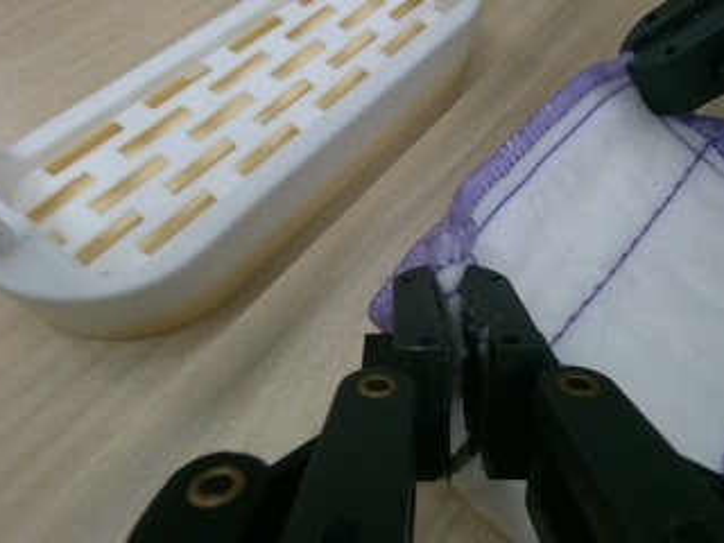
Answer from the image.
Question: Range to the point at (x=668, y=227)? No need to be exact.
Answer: 0.13m

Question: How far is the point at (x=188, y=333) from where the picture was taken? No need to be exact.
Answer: 0.13m

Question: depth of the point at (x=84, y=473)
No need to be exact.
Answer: 0.11m

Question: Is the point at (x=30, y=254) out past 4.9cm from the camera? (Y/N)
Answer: Y

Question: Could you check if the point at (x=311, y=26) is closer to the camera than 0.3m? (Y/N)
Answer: Y

